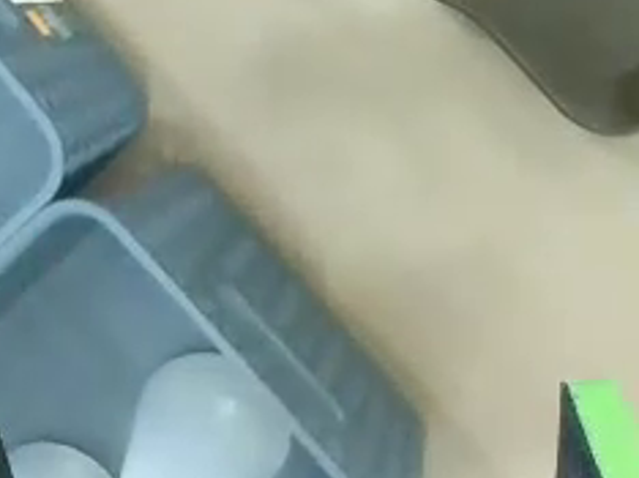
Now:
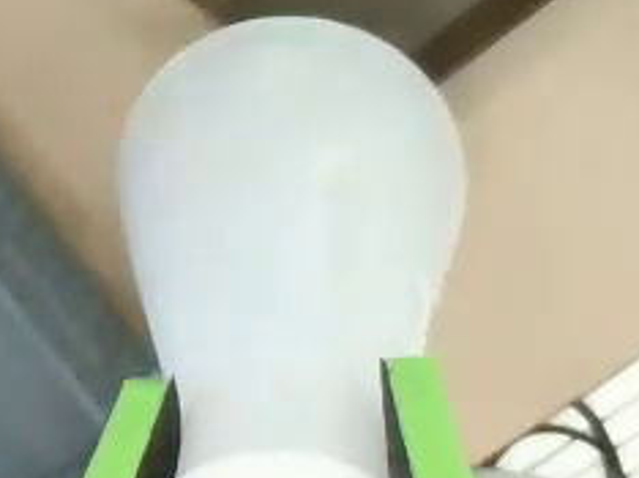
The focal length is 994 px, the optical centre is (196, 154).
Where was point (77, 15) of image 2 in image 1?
[293, 19]
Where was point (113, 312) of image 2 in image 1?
[368, 357]
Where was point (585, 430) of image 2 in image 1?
out of view
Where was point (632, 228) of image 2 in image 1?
out of view
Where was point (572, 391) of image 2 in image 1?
out of view
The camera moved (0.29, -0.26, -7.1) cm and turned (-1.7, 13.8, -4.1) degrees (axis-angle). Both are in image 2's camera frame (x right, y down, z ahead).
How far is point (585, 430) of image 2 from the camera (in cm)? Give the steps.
Same point in image 1: out of view, so can't triangulate
Estimated depth ~ 70.4 cm
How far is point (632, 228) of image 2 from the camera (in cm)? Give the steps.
Same point in image 1: out of view, so can't triangulate
Estimated depth ~ 53.7 cm
